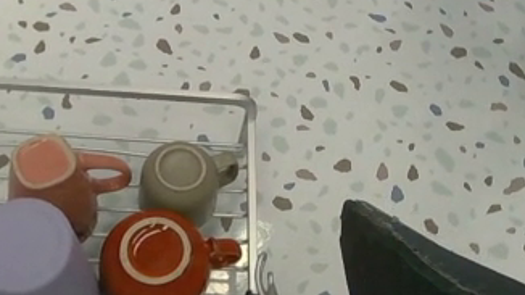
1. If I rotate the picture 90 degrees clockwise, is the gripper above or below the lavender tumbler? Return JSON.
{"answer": "below"}
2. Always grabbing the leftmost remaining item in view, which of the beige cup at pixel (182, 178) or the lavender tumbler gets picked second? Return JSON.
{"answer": "the beige cup"}
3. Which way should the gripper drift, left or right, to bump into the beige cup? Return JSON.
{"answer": "left"}
